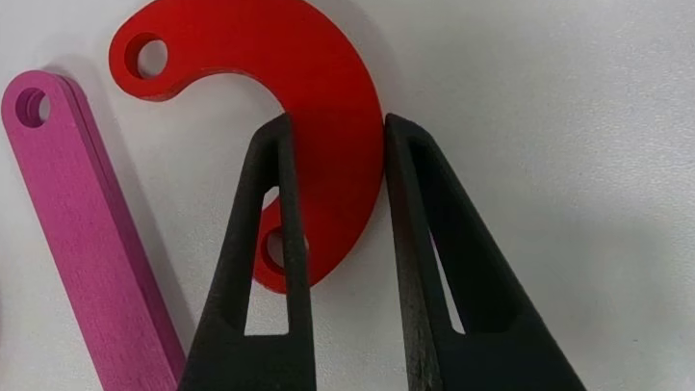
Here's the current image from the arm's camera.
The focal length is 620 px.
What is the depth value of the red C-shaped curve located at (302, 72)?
11.4 cm
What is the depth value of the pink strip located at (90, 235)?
12.6 cm
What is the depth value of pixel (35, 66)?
13.1 cm
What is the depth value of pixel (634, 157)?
11.2 cm
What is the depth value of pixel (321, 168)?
11.5 cm
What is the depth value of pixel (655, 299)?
11.3 cm
